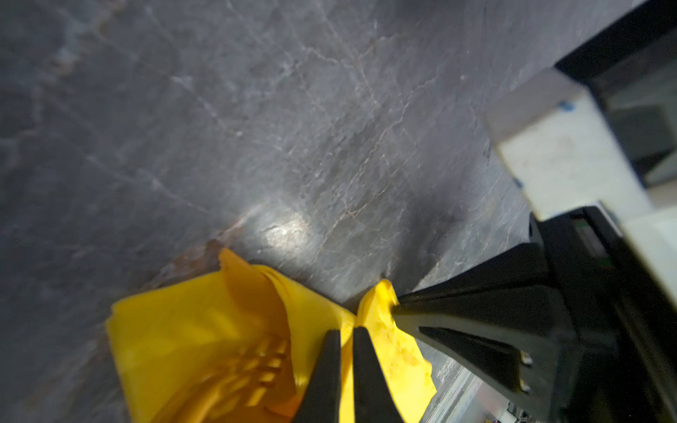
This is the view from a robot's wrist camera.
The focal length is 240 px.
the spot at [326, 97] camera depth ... 8cm.
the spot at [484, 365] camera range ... 12cm.
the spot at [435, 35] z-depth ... 10cm.
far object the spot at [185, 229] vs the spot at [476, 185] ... The spot at [476, 185].
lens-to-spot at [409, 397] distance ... 15cm.
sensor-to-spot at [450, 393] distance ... 28cm.
